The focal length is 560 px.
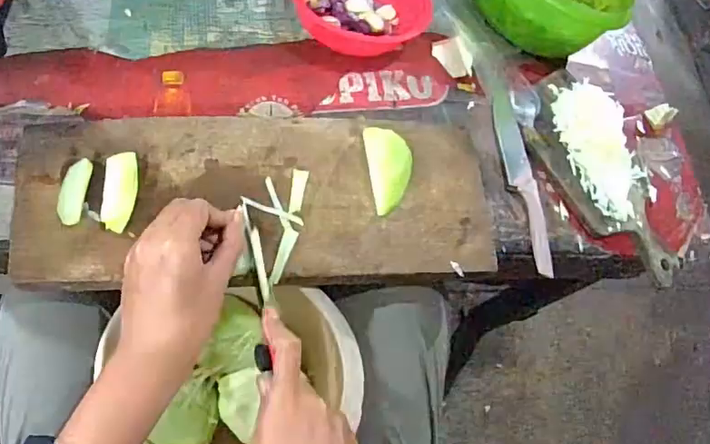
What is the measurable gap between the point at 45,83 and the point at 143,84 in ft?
0.33

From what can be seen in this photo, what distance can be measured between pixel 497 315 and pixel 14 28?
95.9 centimetres

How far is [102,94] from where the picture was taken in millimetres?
496

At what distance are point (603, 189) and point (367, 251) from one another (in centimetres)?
30.3

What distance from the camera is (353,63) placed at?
0.60 metres

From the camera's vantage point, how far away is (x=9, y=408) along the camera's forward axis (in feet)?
1.33

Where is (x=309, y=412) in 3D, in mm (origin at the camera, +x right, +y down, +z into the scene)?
(-27, 127, 359)

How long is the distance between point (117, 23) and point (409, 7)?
321 millimetres

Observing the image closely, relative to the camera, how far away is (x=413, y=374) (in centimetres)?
48.0

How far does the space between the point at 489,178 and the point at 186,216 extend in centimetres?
32.8

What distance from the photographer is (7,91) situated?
46.8cm

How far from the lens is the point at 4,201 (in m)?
0.43

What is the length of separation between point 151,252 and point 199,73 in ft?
0.81

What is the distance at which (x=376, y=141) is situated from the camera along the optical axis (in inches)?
19.59

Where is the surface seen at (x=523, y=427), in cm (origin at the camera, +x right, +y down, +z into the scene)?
(40.4, 44.4, 117.4)

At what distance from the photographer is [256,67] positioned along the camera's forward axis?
0.56m

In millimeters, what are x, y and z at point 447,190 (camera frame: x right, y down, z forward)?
(86, -29, 514)

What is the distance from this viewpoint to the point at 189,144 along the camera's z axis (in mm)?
459
